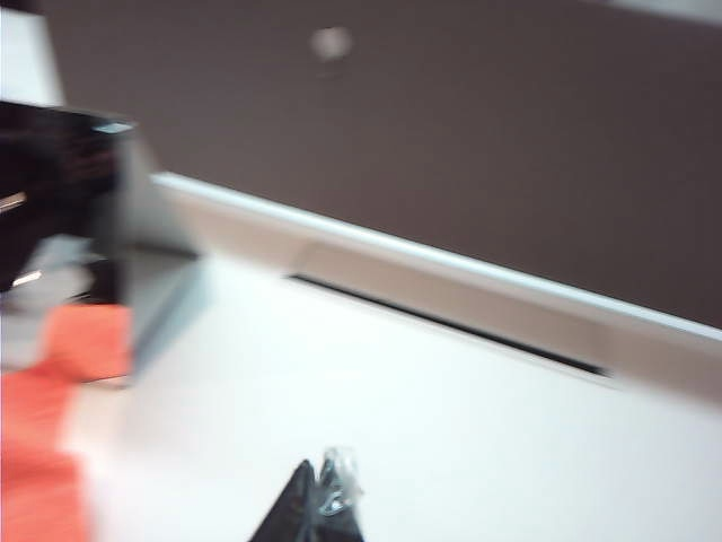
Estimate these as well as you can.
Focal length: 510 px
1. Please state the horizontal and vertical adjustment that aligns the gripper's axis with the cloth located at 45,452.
Left: 8.4 in, then down: 8.1 in.
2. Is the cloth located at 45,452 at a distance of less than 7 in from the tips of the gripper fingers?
No.
